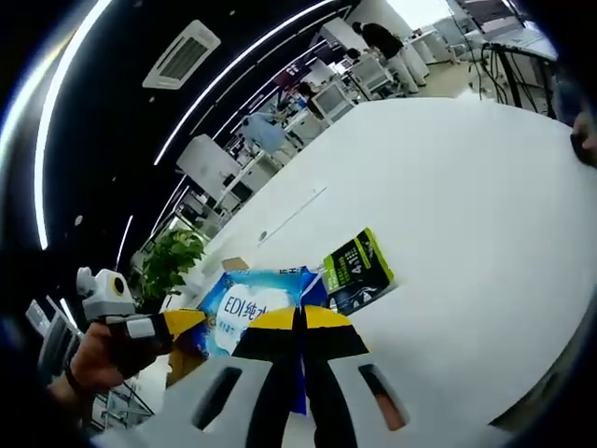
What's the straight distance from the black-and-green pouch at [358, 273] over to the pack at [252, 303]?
Around 162 millimeters, point to point.
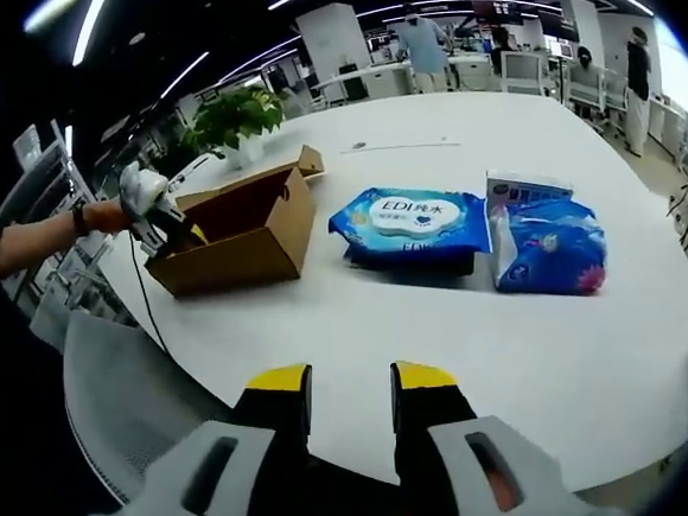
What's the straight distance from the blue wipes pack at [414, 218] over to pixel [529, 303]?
Around 157 millimeters, point to point.
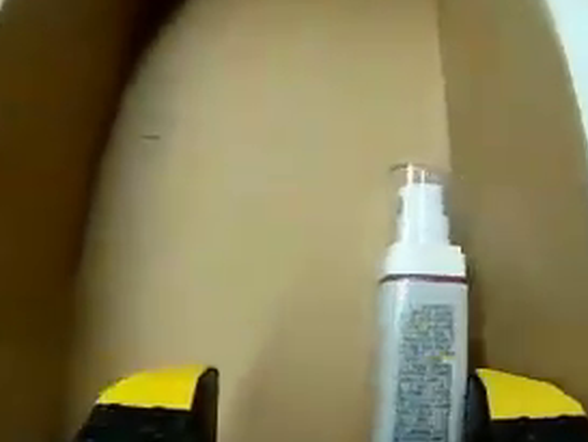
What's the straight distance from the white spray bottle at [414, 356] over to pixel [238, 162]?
Around 104 millimeters, point to point.
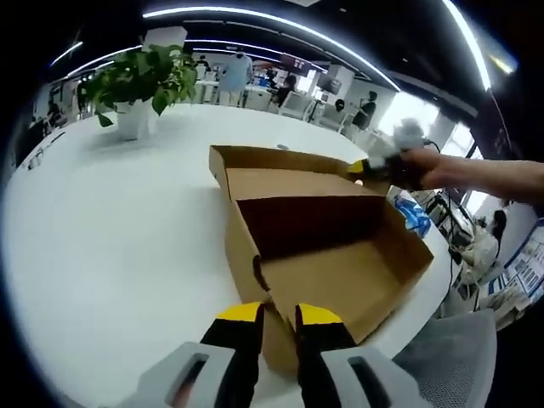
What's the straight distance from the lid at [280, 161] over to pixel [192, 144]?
Around 277 millimeters, point to point.
